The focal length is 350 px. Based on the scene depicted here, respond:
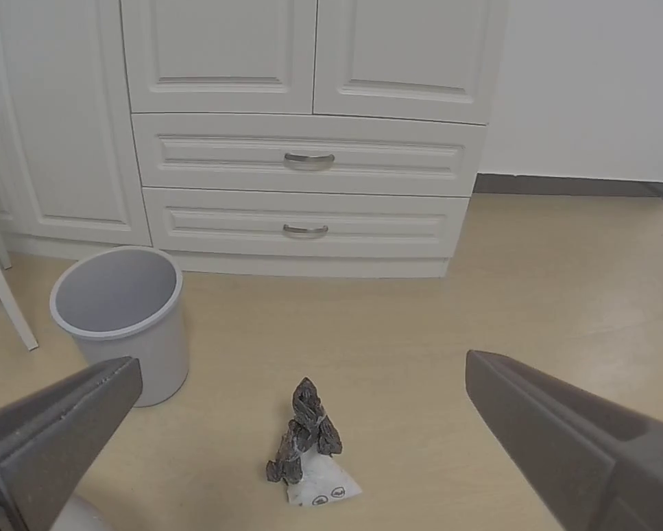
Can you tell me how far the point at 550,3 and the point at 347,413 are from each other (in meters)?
1.496

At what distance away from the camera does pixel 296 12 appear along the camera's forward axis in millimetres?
548

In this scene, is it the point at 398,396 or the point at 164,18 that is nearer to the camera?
the point at 164,18

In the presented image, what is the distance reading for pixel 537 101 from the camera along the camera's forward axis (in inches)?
48.89

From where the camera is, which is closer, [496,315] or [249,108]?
[249,108]

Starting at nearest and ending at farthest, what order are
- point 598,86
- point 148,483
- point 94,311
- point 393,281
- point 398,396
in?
point 148,483 → point 94,311 → point 398,396 → point 393,281 → point 598,86

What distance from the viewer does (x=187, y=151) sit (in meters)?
0.710

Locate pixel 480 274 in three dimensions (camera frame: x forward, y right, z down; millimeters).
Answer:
(1043, 445, 36)

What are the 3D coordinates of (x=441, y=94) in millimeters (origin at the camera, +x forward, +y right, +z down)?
(676, 242, -349)

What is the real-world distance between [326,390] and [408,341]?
22.9 centimetres

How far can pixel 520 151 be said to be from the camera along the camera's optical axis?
4.544 ft

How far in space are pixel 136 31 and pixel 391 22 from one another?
0.515 m

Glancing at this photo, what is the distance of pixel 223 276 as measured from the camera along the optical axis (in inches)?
36.95

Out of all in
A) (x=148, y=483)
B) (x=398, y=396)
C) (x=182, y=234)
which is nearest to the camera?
(x=148, y=483)

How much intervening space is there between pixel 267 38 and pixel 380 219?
0.490m

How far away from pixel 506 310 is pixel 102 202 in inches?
42.89

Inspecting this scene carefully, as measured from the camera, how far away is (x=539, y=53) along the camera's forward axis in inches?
43.86

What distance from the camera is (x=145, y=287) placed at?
0.659 meters

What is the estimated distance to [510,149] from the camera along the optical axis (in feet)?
4.517

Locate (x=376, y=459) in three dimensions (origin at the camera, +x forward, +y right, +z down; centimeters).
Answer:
(60.8, 8.3, 34.2)

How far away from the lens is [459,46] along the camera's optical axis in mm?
609

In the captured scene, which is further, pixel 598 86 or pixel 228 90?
pixel 598 86

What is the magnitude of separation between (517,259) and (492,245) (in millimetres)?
95
